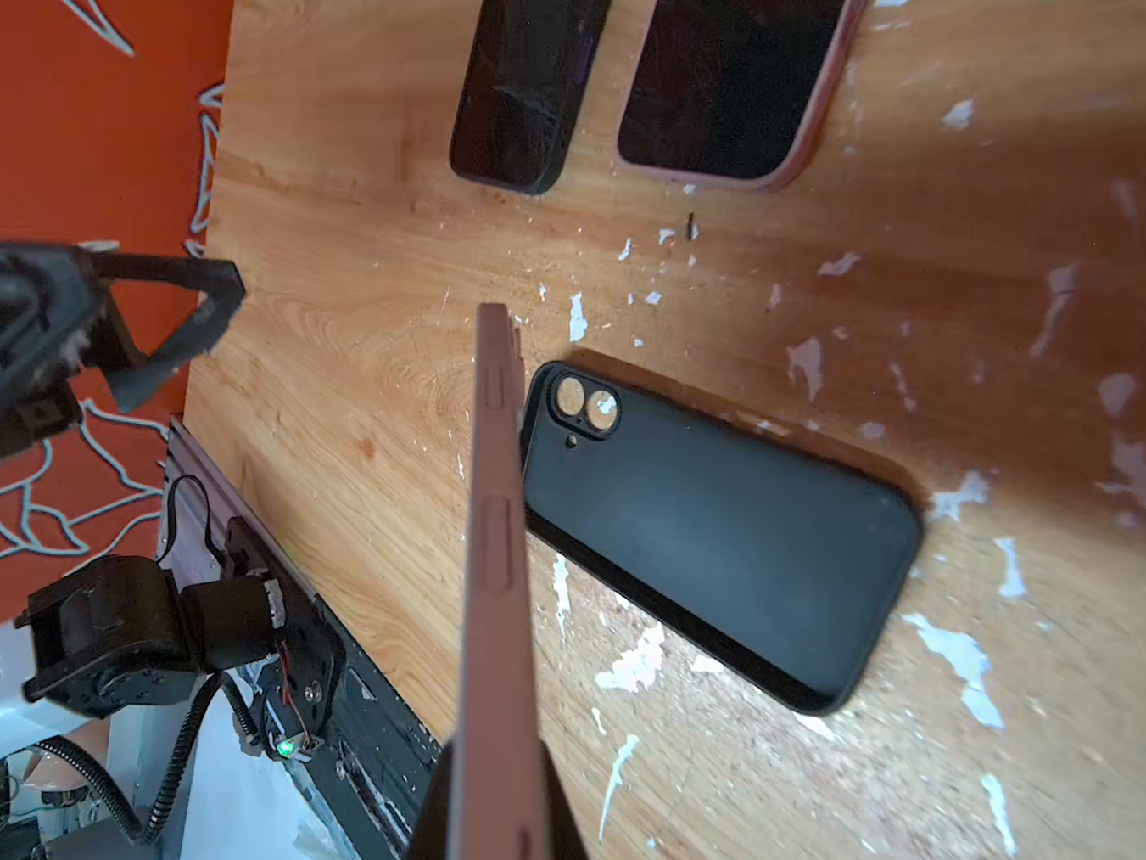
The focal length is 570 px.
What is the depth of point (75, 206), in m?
0.54
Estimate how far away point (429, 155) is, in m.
0.33
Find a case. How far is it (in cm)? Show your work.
Location: (712, 533)
Edges: (656, 619), (742, 429)
Span in the image = √((742 - 656)² + (619 - 429)²) = 209 px
Physical span ≈ 7.6 cm
Depth = focal length · physical span / span in the image = 570 · 7.6 / 209 = 20.7 cm
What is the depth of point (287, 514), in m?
0.45
